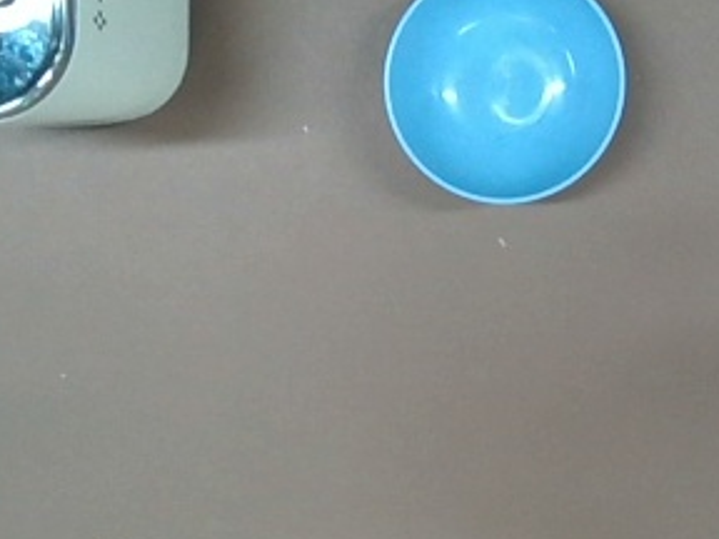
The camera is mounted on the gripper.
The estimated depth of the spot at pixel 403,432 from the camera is 629 millimetres.
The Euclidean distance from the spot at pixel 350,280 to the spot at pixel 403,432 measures 104 millimetres.
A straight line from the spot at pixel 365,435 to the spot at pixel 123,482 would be 164 millimetres long.
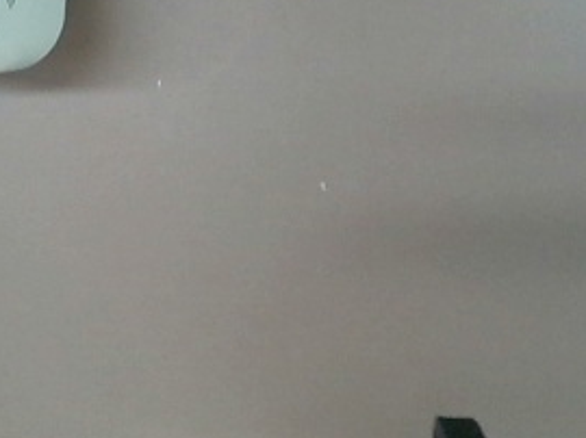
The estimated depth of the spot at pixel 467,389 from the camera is 656 millimetres.
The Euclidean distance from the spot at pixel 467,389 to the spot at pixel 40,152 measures 366 millimetres.
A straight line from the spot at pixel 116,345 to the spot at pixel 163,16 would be 251 millimetres long.
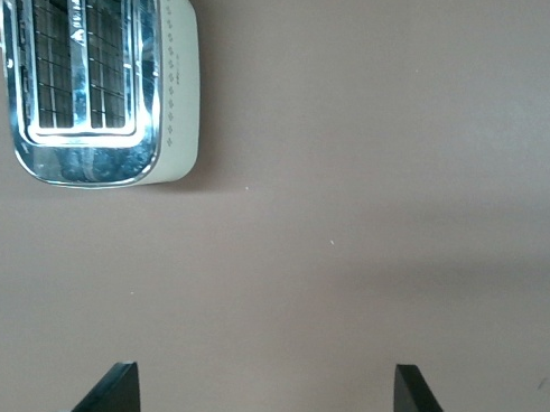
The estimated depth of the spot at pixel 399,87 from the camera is 580 millimetres.
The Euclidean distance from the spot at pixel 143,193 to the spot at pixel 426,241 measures 400 millimetres.
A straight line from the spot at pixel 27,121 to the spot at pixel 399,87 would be 441 millimetres long.
